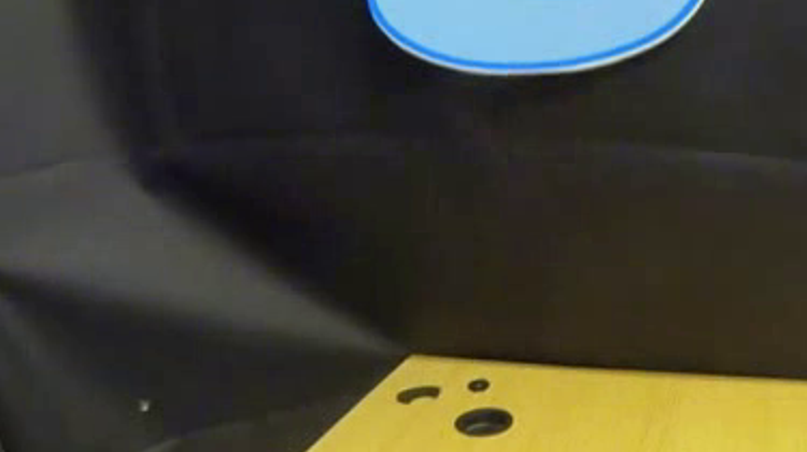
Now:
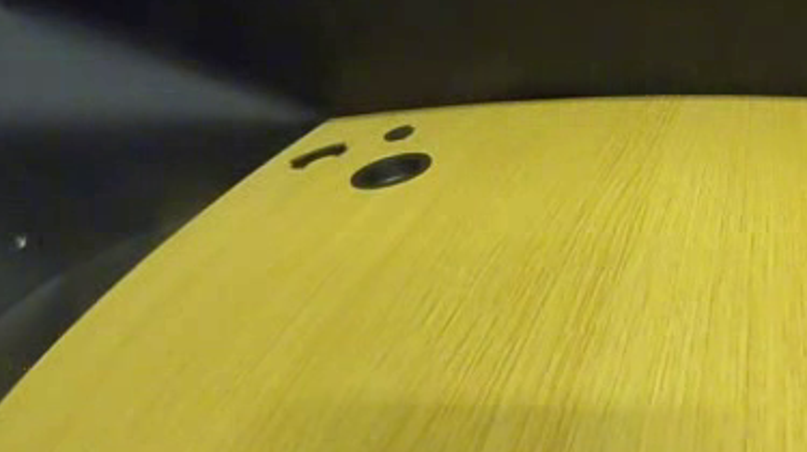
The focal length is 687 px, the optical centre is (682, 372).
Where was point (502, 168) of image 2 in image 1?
[562, 429]
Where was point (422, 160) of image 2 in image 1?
[505, 416]
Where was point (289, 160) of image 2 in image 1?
[393, 392]
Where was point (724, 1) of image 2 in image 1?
[721, 315]
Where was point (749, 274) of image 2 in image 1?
out of view
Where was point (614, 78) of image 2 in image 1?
[639, 359]
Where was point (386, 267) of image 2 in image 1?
out of view
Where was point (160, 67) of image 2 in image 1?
[287, 290]
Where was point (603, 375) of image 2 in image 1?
out of view
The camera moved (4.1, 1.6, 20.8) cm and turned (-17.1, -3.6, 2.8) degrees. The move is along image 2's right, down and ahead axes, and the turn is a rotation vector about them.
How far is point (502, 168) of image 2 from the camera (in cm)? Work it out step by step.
Same point in image 1: (562, 429)
Lens distortion: too large to triangulate
Estimated depth ≈ 36.9 cm
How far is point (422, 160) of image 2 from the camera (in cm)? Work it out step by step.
Same point in image 1: (505, 416)
Lens distortion: too large to triangulate
Estimated depth ≈ 38.5 cm
